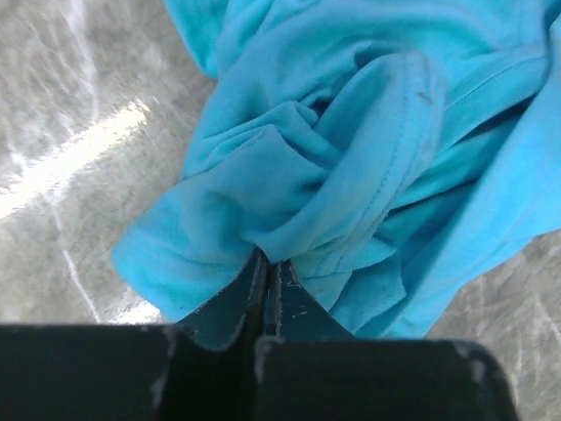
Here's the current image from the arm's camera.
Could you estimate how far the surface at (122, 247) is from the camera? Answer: 6.6 inches
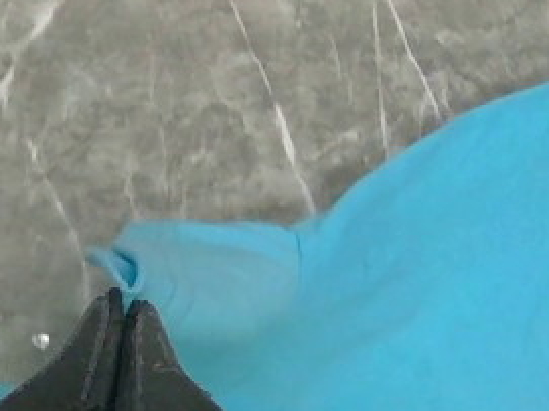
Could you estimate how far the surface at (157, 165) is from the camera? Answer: 15.0 inches
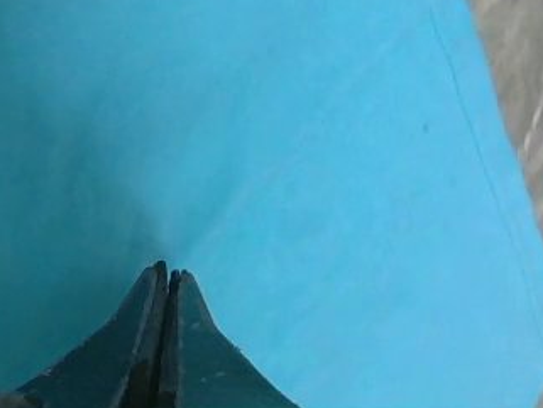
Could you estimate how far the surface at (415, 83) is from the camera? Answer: 8.9 inches
